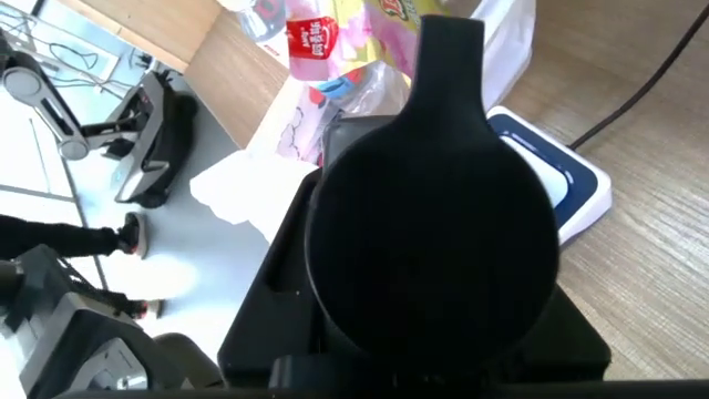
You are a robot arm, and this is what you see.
1. Between the surface at (497, 110) and the surface at (55, 109), which is at greater depth? Reply in plain English.
The surface at (55, 109), by depth.
2. Between the surface at (273, 198) and the surface at (257, 101), which is at greater depth? Reply in plain English.
The surface at (257, 101), by depth.
3. Between the surface at (121, 135) and the surface at (511, 84), which is at greater depth? Reply in plain English.
The surface at (121, 135), by depth.
4. Give me the range from the camera to the surface at (587, 237). A rough figure will do. Reply in plain English.
Approximately 10 in.
